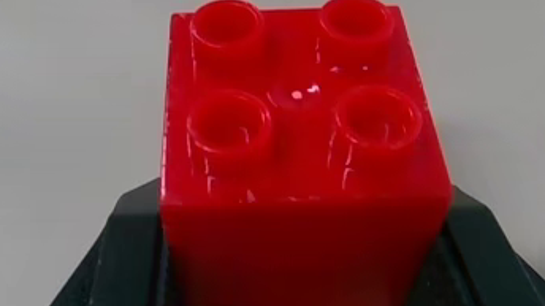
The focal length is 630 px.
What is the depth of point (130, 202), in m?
0.078
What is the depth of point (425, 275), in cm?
7.4
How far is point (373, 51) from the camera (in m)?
0.077
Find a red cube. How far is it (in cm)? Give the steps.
Position in the image: (304, 191)
Opposite edges: (163, 172), (444, 164)
Apparent span = √((444 − 163)² + (172 − 164)²) = 281 px
Physical span ≈ 3.1 cm
Distance from the camera = focal length × physical span ÷ apparent span = 630 × 3.1 ÷ 281 = 7.0 cm
